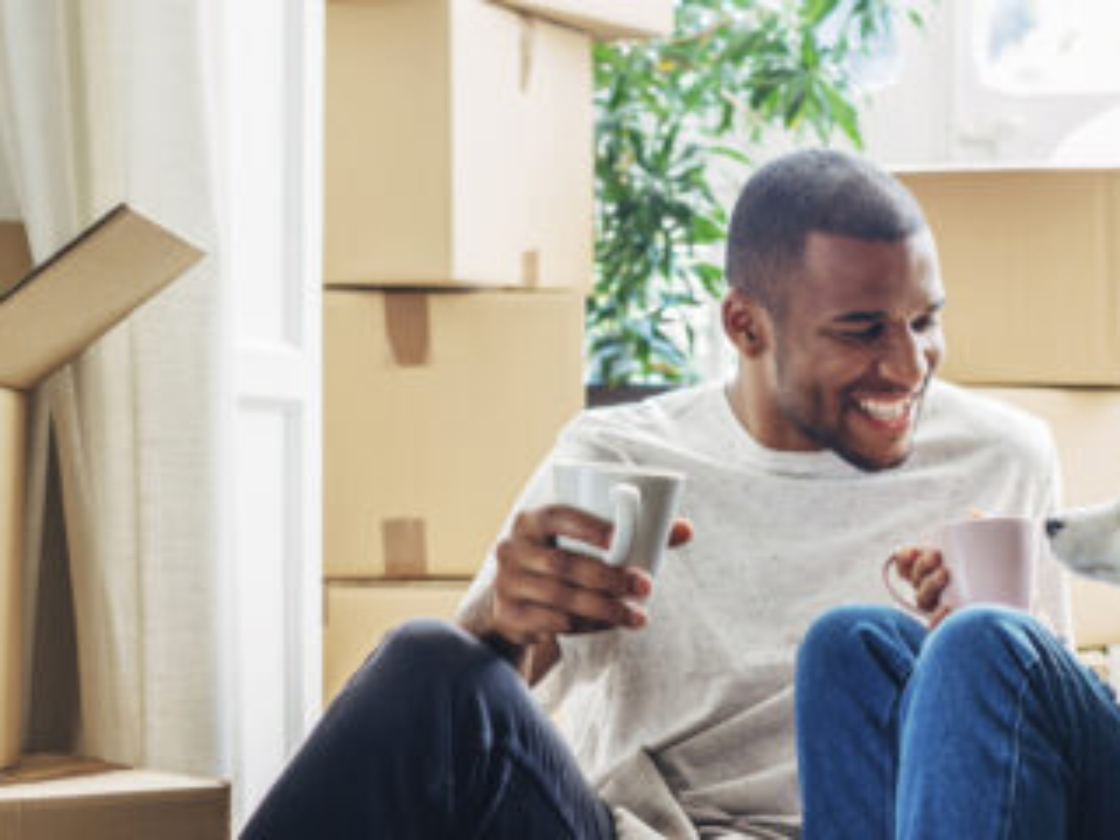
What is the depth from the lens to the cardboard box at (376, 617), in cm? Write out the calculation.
Edge pixels: (323, 592), (465, 592)
Physical size parallel to the image plane ~ 18.7 cm
Apparent size = 465 - 323 = 142 px
Focal length ~ 1840 px
Distance from the camera = focal length * physical size / apparent size = 1840 * 18.7 / 142 = 242.3 cm
